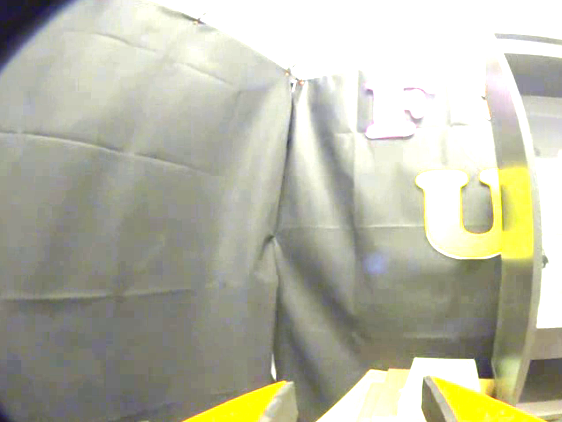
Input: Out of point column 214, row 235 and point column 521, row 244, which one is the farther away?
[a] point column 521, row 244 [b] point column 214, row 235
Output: b
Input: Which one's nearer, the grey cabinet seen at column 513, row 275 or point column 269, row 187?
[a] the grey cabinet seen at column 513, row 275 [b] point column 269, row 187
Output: a
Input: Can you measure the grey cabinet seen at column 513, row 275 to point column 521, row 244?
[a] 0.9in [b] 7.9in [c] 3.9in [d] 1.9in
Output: c
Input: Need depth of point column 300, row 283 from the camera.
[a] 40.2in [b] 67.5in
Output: a
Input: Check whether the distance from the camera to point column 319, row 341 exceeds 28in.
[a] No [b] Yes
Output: b
